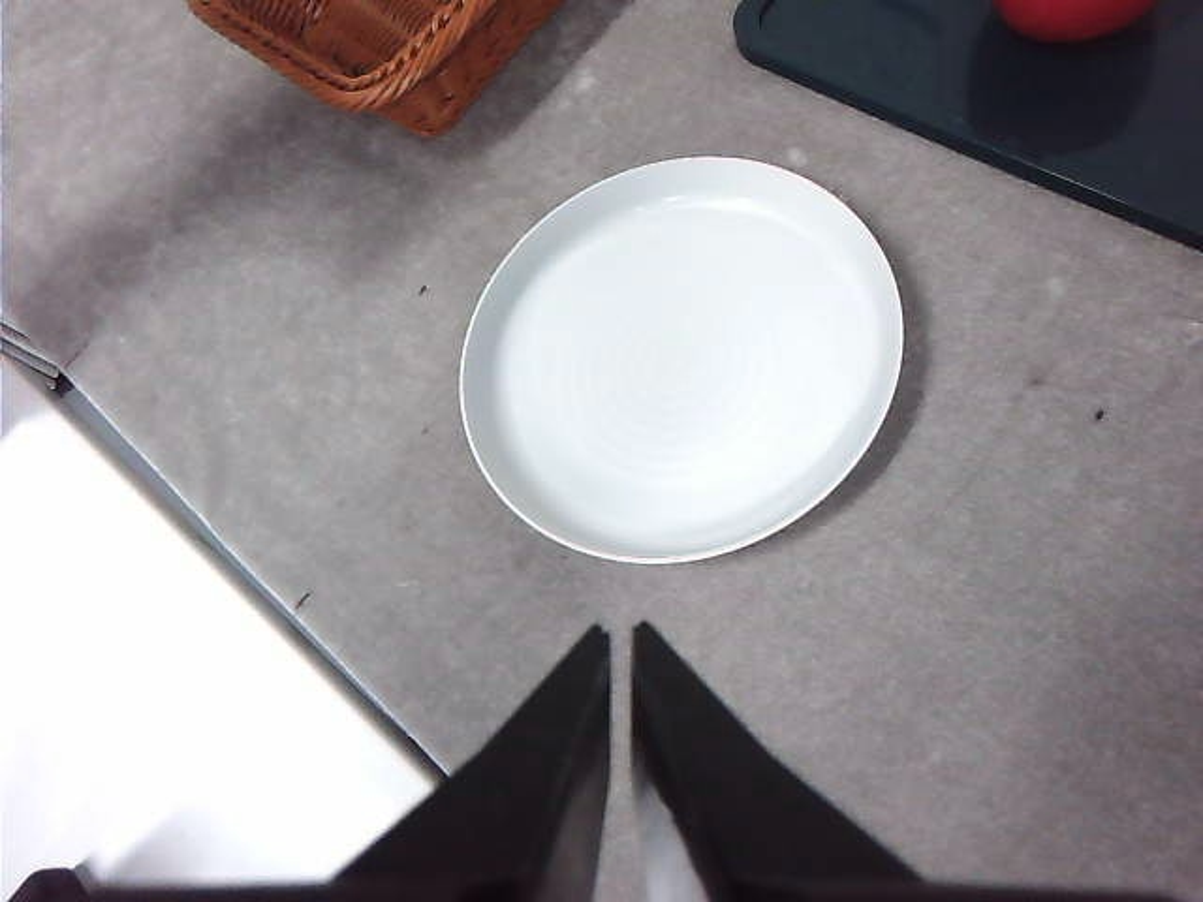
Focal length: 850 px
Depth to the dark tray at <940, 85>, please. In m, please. Roughly 0.374 m.
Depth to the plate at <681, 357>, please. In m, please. Roughly 0.363 m.
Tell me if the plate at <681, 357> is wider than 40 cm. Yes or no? no
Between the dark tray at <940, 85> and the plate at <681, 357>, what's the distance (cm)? 16.7 cm
